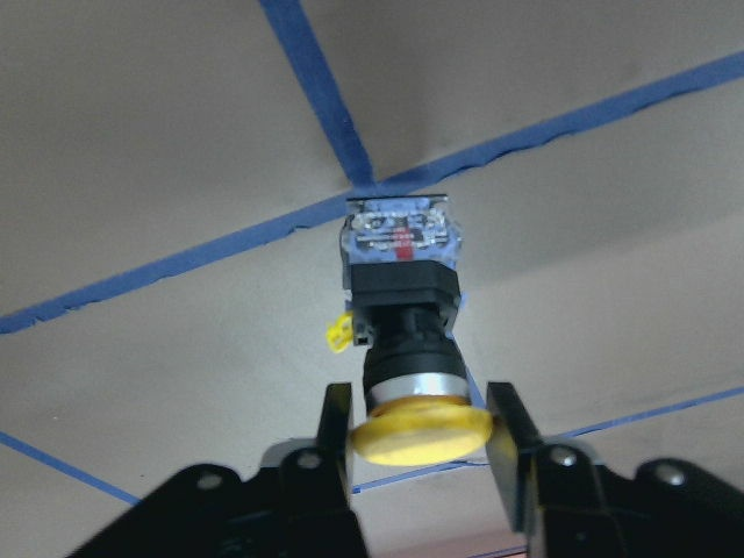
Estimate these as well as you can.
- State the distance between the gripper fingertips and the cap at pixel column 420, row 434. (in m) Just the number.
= 0.031
